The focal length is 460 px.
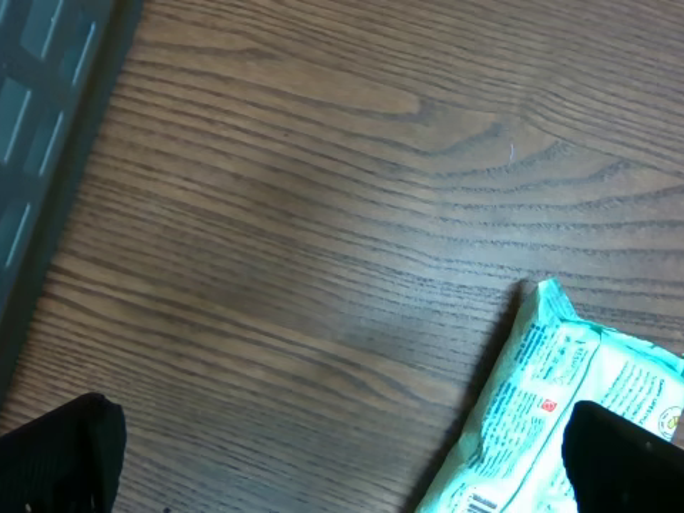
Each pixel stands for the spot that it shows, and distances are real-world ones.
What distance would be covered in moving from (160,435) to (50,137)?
0.135 metres

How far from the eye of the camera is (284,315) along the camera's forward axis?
214mm

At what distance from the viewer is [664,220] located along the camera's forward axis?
214mm

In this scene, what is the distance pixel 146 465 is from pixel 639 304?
238 millimetres

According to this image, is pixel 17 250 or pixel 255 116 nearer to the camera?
pixel 17 250

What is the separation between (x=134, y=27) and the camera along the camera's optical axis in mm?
221

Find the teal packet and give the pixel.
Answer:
[566, 401]

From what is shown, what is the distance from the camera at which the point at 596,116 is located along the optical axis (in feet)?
0.714

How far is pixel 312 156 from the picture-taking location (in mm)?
218

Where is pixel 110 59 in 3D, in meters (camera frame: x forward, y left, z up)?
(0.208, 0.105, 0.090)

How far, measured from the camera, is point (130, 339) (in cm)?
21.4

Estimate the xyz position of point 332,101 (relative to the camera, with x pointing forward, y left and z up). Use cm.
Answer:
(22.0, 0.4, 7.3)

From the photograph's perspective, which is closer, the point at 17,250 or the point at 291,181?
the point at 17,250

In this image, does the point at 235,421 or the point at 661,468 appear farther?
the point at 235,421

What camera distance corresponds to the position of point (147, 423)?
0.692 feet

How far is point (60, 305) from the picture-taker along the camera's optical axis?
21.5 cm

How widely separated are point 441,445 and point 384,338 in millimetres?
55

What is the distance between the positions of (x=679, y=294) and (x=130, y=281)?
0.255 metres
